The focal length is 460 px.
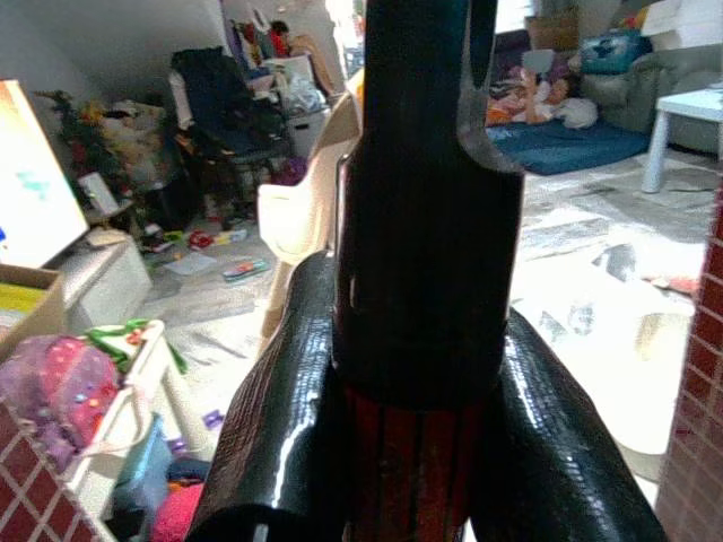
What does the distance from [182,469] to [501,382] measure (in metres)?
1.19

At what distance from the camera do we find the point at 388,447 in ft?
0.20

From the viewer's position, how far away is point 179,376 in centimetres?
106.8

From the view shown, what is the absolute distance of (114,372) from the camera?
0.85 m

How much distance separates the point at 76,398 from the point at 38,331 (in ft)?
0.71

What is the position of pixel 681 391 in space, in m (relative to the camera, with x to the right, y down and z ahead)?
(0.444, 0.172, 0.643)

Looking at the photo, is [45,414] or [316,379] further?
[45,414]

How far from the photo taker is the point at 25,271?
0.94m

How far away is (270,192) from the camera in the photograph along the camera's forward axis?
0.96m

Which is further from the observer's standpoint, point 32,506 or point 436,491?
point 32,506

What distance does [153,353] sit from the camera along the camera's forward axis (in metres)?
0.96

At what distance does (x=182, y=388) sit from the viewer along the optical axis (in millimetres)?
1075

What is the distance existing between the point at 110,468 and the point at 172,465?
14.49 inches

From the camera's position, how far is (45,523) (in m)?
0.52

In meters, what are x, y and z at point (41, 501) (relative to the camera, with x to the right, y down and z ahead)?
(-0.364, 0.263, 0.519)

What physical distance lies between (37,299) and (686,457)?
115.8cm

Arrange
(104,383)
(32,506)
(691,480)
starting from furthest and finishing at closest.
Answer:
1. (104,383)
2. (691,480)
3. (32,506)

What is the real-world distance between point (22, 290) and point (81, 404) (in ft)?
1.19

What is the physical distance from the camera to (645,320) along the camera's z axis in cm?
106.0

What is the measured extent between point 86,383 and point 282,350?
0.84 meters

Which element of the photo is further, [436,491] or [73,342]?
[73,342]

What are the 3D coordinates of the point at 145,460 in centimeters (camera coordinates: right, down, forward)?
(-46.5, 40.5, 97.3)

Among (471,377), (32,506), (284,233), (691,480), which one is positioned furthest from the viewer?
(284,233)
